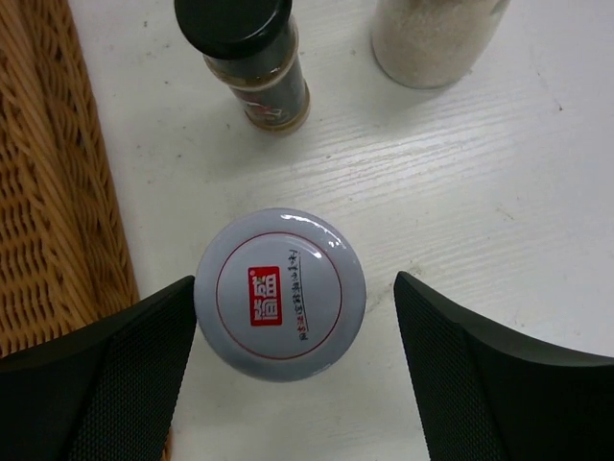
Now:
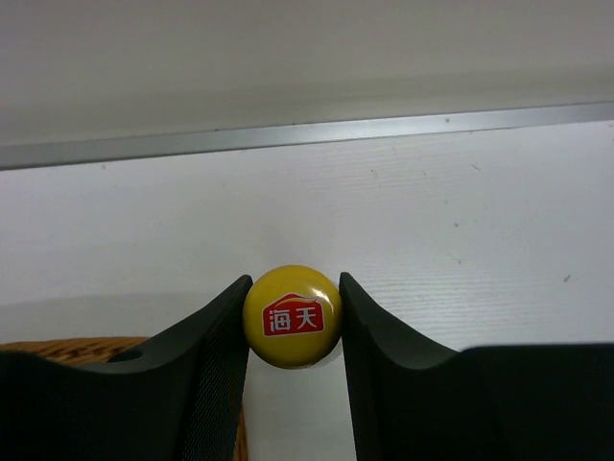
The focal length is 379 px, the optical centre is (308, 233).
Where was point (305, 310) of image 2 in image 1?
moved
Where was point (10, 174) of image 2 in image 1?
out of view
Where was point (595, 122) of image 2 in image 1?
out of view
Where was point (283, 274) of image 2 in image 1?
moved
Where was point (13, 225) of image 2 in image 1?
out of view
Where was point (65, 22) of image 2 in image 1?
out of view
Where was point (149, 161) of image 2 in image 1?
out of view
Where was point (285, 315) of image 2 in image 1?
moved
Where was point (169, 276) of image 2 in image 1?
out of view
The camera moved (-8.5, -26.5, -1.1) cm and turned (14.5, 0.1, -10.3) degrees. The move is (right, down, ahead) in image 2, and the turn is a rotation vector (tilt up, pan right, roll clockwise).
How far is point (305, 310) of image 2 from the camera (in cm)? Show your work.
Match in image 1: it moved, so can't triangulate
Depth by eye ≈ 11.3 cm
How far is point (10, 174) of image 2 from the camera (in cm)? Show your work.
Match in image 1: out of view, so can't triangulate
Depth by eye ≈ 35.4 cm
